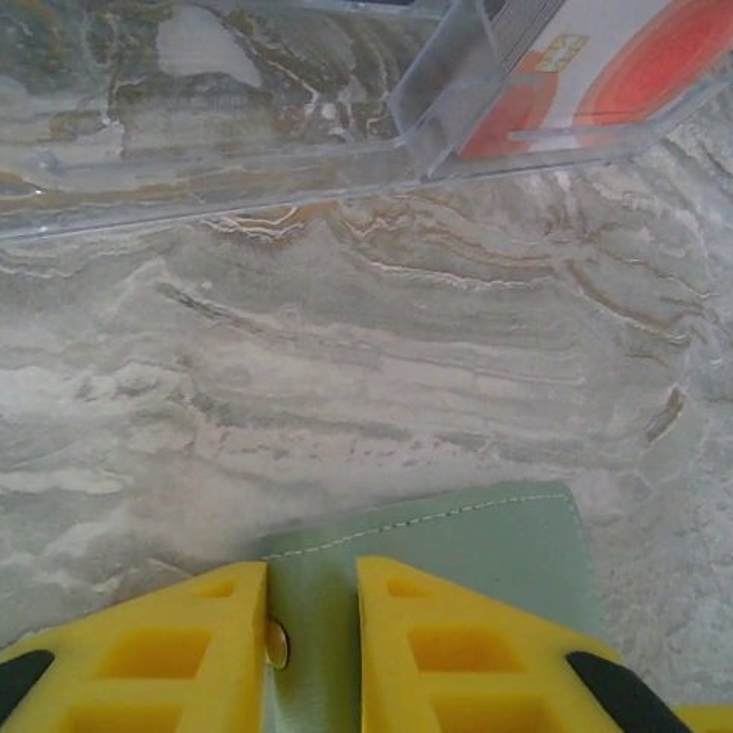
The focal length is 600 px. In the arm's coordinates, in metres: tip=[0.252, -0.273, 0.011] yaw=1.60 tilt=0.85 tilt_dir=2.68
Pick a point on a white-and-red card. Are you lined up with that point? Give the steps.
White-and-red card: pixel (628, 61)
Where the gripper would land if it went straight down: (304, 592)
Offset right in the picture ≈ 0.073 m
Offset up in the picture ≈ 0.115 m
Picture right, in the arm's axes = (cos(yaw), sin(yaw)) = (cos(1.60), sin(1.60)) = (-0.029, 1.000)
Picture up, in the arm's axes = (-sin(yaw), cos(yaw)) = (-1.000, -0.029)
Move = offset right × picture right + offset up × picture up = 0.073 × (-0.029, 1.000) + 0.115 × (-1.000, -0.029) = (-0.117, 0.070) m
Goal = tip + move = (0.252, -0.273) + (-0.117, 0.070) = (0.135, -0.203) m
Distance to move = √((-0.117)² + 0.070²) = 0.136 m
Lined up (within 0.02 m)? 0.136 ≥ 0.02, so no
